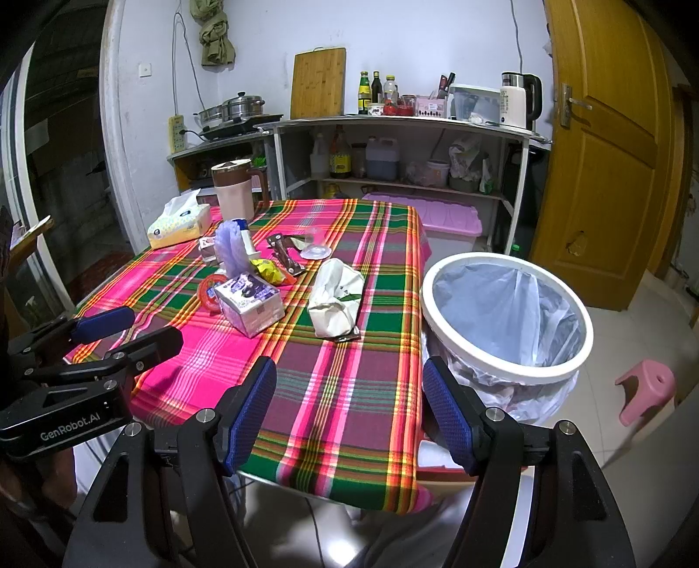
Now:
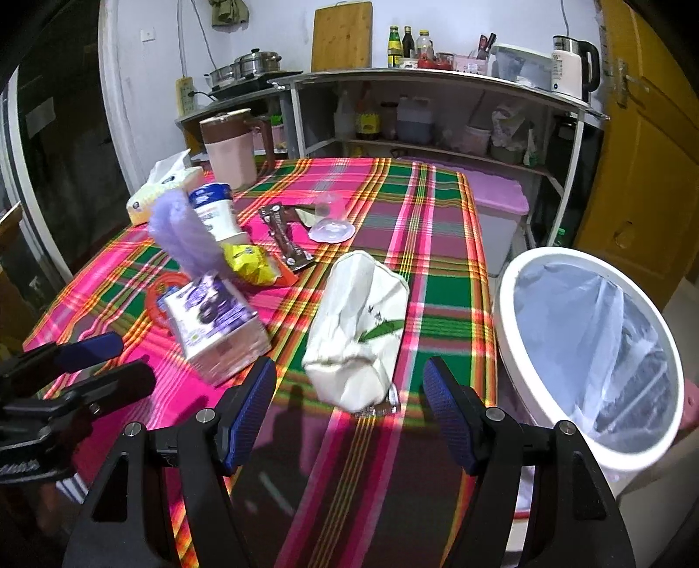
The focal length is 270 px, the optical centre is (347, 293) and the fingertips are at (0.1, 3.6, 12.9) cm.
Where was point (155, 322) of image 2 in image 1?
[202, 306]
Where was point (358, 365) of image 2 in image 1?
[336, 309]
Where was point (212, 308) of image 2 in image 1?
[250, 290]
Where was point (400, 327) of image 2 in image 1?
[359, 298]
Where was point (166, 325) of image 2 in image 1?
[211, 307]
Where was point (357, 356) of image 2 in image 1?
[335, 302]
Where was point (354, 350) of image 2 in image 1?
[334, 300]
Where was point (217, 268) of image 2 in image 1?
[248, 271]
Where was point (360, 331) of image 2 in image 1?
[336, 296]
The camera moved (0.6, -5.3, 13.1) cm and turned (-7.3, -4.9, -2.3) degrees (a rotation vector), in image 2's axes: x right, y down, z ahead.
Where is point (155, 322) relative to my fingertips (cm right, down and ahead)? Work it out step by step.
In image 1: (202, 306)
Lens distortion: too large to triangulate
Estimated depth ~ 17.3 cm
Right of the camera ~ -15.2 cm
Down from the camera ~ 2.2 cm
From the fingertips = (right, down, depth) - fingertips = (-15.2, 2.2, 17.3) - (0.1, 3.6, 12.9) = (-15.3, -1.4, 4.4) cm
Between the fingers? no
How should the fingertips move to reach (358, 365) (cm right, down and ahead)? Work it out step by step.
In image 1: (336, 309)
Lens distortion: small
Without the rotation = (336, 309) rotated by (7.3, 4.9, 2.3) degrees = (359, 275)
Disparity in y = 275 - 365 = -90 px
Pixels from centre = 275 - 293 = -18 px
Depth = (focal length * move down - pixels from centre * move ahead) / disparity = (270 * (-5.3) - (-18) * 13.1) / (-90) = (-1431 - (-235.8)) / (-90) = -1195.2 / (-90) = 13.3 cm
Right of the camera = (x - centre x) * depth / focal length = (358 - 347) * 13.3 / 270 = 0.5 cm
Down from the camera = (y - centre y) * depth / focal length = (365 - 293) * 13.3 / 270 = 3.5 cm
From the fingertips = (right, down, depth) - fingertips = (0.5, 3.5, 13.3) - (0.1, 3.6, 12.9) = (0.4, -0.1, 0.4) cm
Between the fingers? yes
